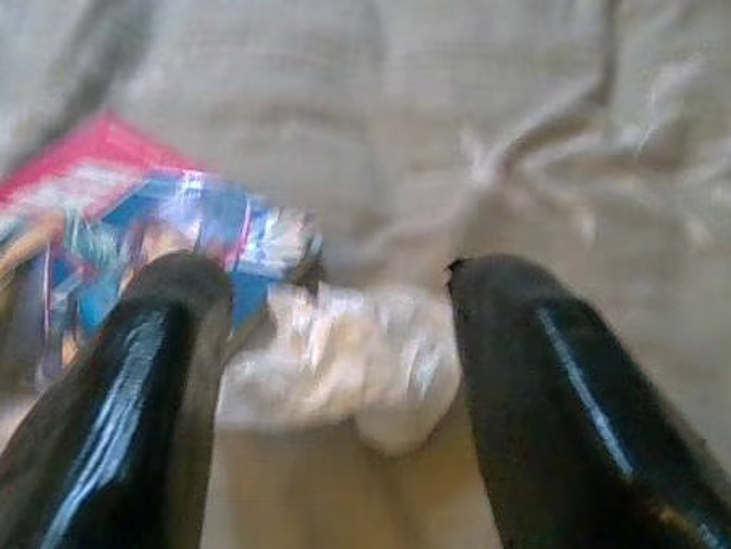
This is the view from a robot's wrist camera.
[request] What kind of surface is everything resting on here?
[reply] Everything is resting on a wrinkled, beige-grey cloth.
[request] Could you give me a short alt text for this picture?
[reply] Black gripper fingers over items on wrinkled fabric
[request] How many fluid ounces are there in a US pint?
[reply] There are 16 US fluid ounces in a US pint.
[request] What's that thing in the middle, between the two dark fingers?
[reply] It's a crumpled, whitish object that looks like a bunched-up wrapper or tissue.
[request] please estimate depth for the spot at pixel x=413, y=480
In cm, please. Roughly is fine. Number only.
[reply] 25
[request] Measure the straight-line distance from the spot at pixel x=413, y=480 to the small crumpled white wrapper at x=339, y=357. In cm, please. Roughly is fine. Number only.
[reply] 6
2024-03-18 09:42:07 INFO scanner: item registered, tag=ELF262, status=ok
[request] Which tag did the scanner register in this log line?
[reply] ELF262
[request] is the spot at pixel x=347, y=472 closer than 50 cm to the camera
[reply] Yes.
